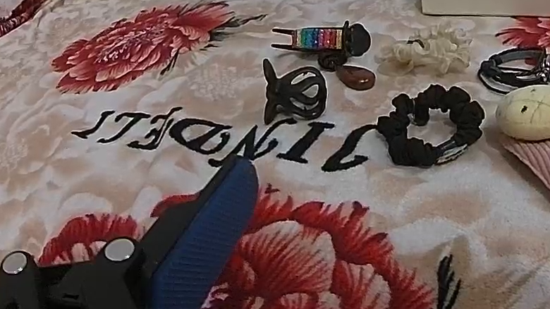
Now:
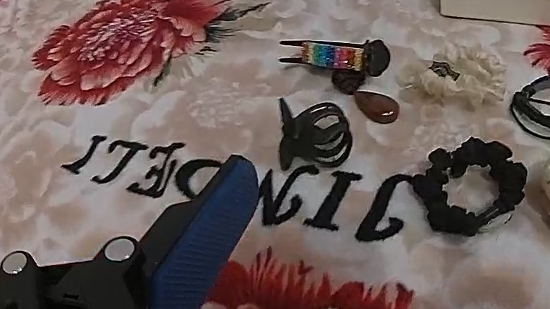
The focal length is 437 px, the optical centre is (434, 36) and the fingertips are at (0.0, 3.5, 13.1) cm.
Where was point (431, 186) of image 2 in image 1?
[394, 124]
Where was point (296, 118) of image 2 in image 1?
[279, 79]
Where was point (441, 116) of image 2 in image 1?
[413, 83]
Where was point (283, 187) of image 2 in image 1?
[264, 135]
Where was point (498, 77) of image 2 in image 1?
[464, 46]
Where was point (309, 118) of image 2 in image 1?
[289, 78]
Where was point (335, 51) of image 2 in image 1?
[319, 33]
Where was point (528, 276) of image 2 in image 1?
[481, 196]
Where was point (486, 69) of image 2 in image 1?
[453, 41]
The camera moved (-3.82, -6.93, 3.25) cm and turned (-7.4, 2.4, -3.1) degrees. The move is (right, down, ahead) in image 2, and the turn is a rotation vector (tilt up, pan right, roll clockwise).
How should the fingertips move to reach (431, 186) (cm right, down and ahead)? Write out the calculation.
Same point in image 1: (394, 124)
Lens distortion: small
With the camera's turn undone = (394, 124) rotated by (7.4, -2.4, 3.1) degrees = (373, 64)
Disparity in y = 64 - 186 = -122 px
Pixels from centre = 64 - 36 = 28 px
Depth = (focal length * move down - pixels from centre * move ahead) / disparity = (437 * (-6.93) - 28 * 3.25) / (-122) = (-3028.41 - 91) / (-122) = -3119.41 / (-122) = 25.6 cm
Right of the camera: about -0.1 cm
Down from the camera: about 9.1 cm
Offset = (right, down, depth) - fingertips = (-0.1, 9.1, 25.6) - (0.0, 3.5, 13.1) = (-0.1, 5.6, 12.5) cm
Is that point where the fingertips would close? no
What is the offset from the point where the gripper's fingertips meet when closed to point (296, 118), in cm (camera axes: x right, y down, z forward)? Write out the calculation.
Same point in image 1: (279, 79)
Lens distortion: small
With the camera's turn undone = (279, 79) rotated by (7.4, -2.4, 3.1) degrees = (258, 14)
Disparity in y = 14 - 118 = -104 px
Pixels from centre = 14 - 36 = -22 px
Depth = (focal length * move down - pixels from centre * move ahead) / disparity = (437 * (-6.93) - (-22) * 3.25) / (-104) = (-3028.41 - (-71.5)) / (-104) = -2956.91 / (-104) = 28.4 cm
Right of the camera: about -9.4 cm
Down from the camera: about 5.6 cm
Offset = (right, down, depth) - fingertips = (-9.4, 5.6, 28.4) - (0.0, 3.5, 13.1) = (-9.4, 2.1, 15.3) cm
Is that point where the fingertips would close? no
